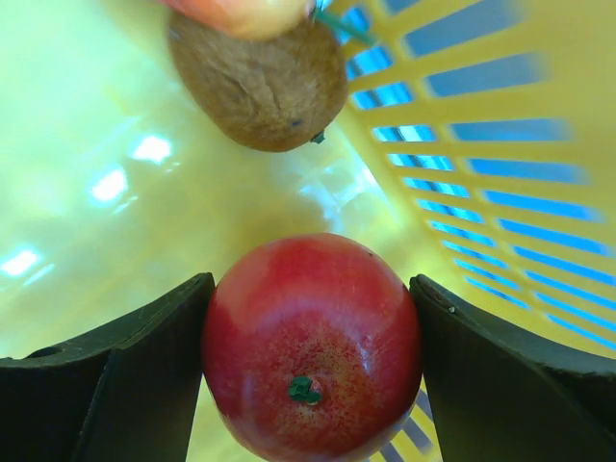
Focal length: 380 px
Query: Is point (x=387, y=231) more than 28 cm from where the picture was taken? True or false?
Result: False.
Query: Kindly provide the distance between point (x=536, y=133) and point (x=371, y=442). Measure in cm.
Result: 9.8 cm.
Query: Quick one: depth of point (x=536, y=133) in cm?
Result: 10.5 cm.
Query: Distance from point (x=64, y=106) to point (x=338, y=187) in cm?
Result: 12.2 cm.
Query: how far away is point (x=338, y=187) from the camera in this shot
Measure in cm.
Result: 19.2 cm.
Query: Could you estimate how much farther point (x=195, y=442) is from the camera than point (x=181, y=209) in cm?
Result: 3.2 cm.
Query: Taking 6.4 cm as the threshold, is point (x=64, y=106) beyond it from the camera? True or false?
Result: True.
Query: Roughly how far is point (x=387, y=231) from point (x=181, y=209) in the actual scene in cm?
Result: 10.7 cm.
